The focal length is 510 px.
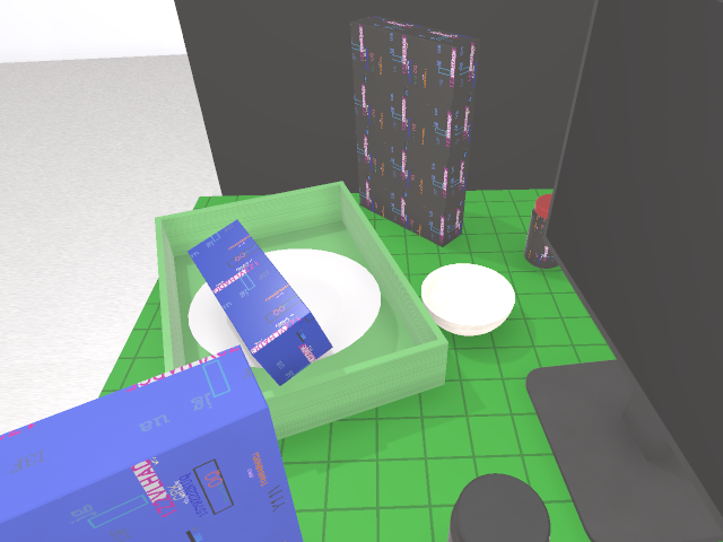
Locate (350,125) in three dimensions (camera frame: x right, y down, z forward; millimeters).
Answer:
(-21, -301, 1067)

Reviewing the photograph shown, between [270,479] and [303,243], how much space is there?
0.58 m

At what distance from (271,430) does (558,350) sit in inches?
19.11

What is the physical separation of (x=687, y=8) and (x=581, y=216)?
0.25 m

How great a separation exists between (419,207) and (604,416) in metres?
0.42

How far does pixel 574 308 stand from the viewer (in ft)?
2.34

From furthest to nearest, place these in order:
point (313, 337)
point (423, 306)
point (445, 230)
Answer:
point (445, 230) → point (423, 306) → point (313, 337)

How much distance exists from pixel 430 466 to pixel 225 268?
319 mm

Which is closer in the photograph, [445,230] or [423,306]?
[423,306]

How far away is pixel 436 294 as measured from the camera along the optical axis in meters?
0.72

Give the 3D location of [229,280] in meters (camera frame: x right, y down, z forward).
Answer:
(-0.148, 0.011, 0.589)

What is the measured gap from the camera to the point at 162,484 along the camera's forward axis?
0.26 meters

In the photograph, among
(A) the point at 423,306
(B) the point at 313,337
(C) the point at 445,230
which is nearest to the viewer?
(B) the point at 313,337

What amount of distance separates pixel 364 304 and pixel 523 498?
13.97 inches

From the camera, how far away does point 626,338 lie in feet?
1.71

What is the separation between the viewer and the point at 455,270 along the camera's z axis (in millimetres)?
729

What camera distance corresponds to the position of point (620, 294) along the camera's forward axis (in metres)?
0.52

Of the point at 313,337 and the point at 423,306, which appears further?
the point at 423,306

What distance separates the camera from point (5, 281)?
5.960 feet

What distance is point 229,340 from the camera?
0.63 meters

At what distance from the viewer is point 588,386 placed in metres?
0.60

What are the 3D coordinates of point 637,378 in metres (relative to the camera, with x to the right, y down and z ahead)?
(0.281, 0.110, 0.505)
